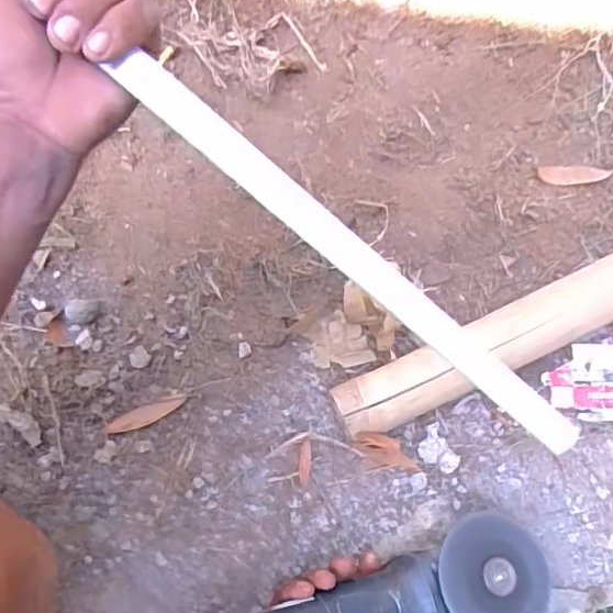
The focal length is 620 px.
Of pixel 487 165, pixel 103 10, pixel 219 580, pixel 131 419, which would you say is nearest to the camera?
pixel 103 10

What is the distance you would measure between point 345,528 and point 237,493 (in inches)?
4.05

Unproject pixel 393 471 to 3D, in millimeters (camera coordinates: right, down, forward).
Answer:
(80, 156, 553)

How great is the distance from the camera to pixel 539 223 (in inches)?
24.54

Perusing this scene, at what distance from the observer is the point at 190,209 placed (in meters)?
0.654

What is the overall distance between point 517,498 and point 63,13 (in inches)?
19.46

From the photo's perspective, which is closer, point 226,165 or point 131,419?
point 226,165

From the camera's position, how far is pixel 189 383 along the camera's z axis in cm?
58.7

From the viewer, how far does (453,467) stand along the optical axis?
548 millimetres

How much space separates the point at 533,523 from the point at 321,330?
0.866 feet

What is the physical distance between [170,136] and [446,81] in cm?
27.5

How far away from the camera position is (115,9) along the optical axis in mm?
320

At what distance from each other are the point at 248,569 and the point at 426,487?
0.176 meters

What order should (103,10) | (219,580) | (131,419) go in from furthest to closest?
(131,419)
(219,580)
(103,10)

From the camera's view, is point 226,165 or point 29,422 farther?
point 29,422

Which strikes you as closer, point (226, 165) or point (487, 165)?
point (226, 165)

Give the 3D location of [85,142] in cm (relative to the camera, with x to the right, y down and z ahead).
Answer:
(-11.6, -8.1, 34.1)

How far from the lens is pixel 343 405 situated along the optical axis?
53.0cm

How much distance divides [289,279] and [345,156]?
131 mm

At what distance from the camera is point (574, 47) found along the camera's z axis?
64.7 centimetres

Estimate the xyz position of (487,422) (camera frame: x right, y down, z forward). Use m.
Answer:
(0.168, 0.112, 0.567)

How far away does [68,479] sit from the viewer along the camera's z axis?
21.71 inches

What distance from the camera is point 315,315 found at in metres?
0.604
